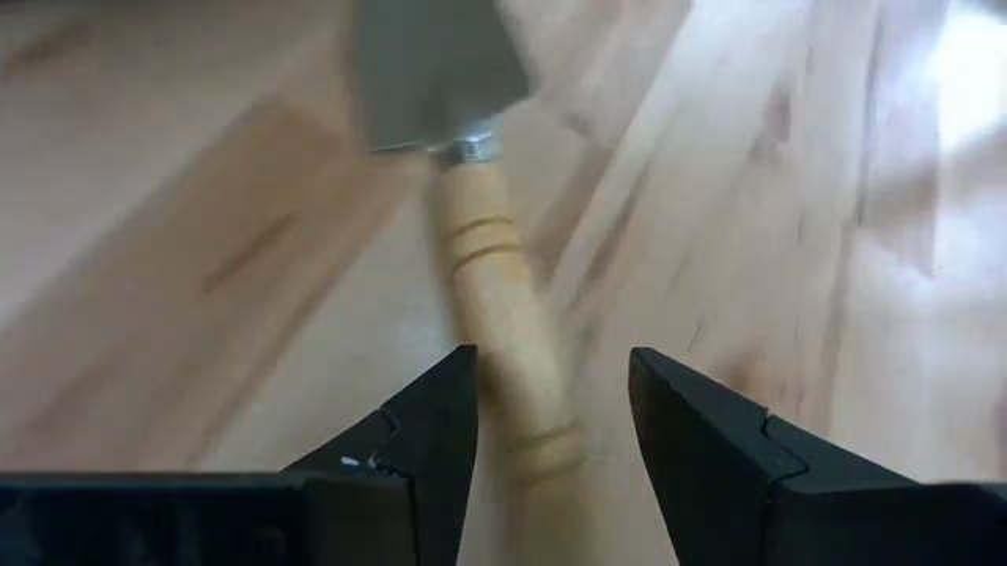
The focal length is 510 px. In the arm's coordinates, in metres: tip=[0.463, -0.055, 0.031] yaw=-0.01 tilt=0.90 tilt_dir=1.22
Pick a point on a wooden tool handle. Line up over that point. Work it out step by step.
Wooden tool handle: pixel (501, 315)
Going straight down, the gripper lands at: (534, 389)
Offset right in the image ≈ -0.009 m
Offset up in the image ≈ 0.018 m
Image right, in the arm's axes = (cos(yaw), sin(yaw)) = (cos(-0.01), sin(-0.01)) = (1.000, -0.010)
Image up, in the arm's axes = (-sin(yaw), cos(yaw)) = (0.010, 1.000)
Move = offset right · image right + offset up · image up = -0.009 · (1.000, -0.010) + 0.018 · (0.010, 1.000) = (-0.009, 0.018) m
Target = tip + move = (0.463, -0.055) + (-0.009, 0.018) = (0.454, -0.037) m
Distance to move = √((-0.009)² + 0.018²) = 0.02012 m
Lined up already (within 0.02 m)? 0.02012 ≥ 0.02, so no
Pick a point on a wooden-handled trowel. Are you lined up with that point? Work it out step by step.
Wooden-handled trowel: pixel (442, 77)
Going straight down, the gripper lands at: (534, 389)
Offset right in the image ≈ -0.028 m
Offset up in the image ≈ 0.092 m
Image right, in the arm's axes = (cos(yaw), sin(yaw)) = (cos(-0.01), sin(-0.01)) = (1.000, -0.010)
Image up, in the arm's axes = (-sin(yaw), cos(yaw)) = (0.010, 1.000)
Move = offset right · image right + offset up · image up = -0.028 · (1.000, -0.010) + 0.092 · (0.010, 1.000) = (-0.027, 0.092) m
Target = tip + move = (0.463, -0.055) + (-0.027, 0.092) = (0.436, 0.037) m
Distance to move = √((-0.027)² + 0.092²) = 0.096 m
Lined up (within 0.02 m)? 0.096 ≥ 0.02, so no
